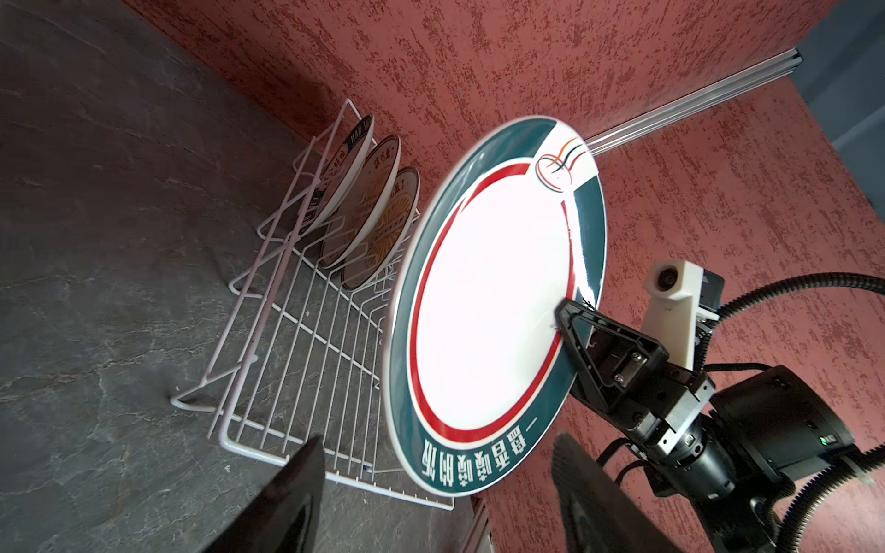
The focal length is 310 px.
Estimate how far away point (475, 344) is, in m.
0.178
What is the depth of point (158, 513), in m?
0.226
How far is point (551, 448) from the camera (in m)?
0.745
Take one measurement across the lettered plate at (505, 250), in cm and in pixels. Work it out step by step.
Real span: about 18.0 cm
Edges: (434, 492), (550, 118)
Span in pixels = sqrt((550 - 434)^2 + (492 - 118)^2) = 392 px
